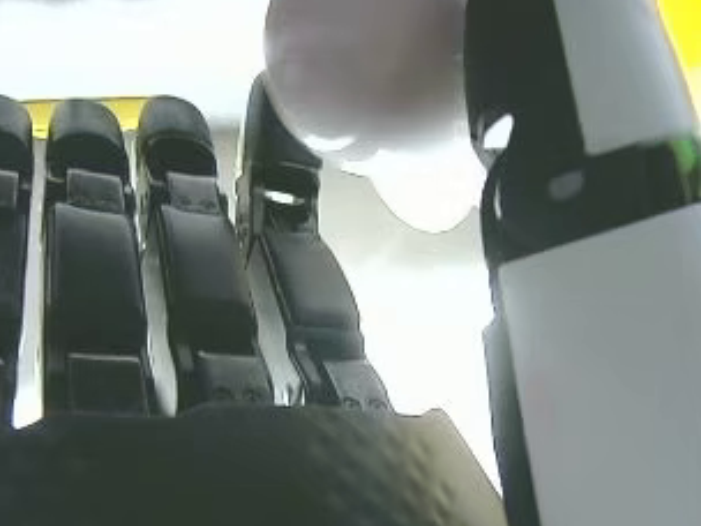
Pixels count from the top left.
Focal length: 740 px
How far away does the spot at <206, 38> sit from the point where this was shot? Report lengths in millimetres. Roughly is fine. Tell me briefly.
Around 211 millimeters.

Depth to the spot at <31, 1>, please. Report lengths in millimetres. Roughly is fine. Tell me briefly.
That's 165 millimeters.

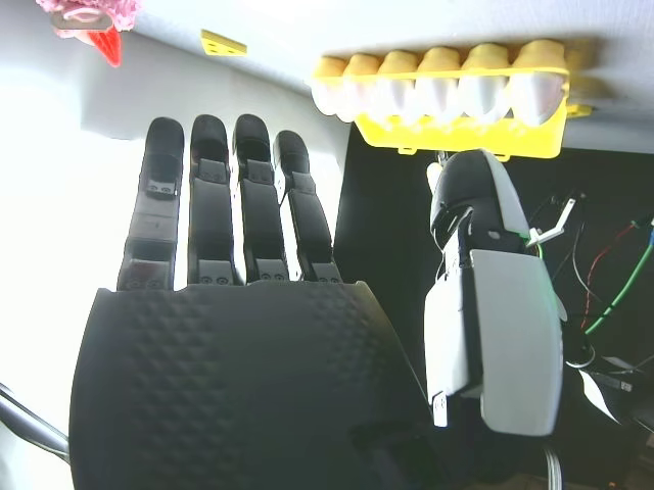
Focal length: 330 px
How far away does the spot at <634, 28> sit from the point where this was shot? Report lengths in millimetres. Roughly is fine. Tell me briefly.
Around 212 millimeters.

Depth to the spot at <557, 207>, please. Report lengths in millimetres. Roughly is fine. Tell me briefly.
That's 756 millimeters.

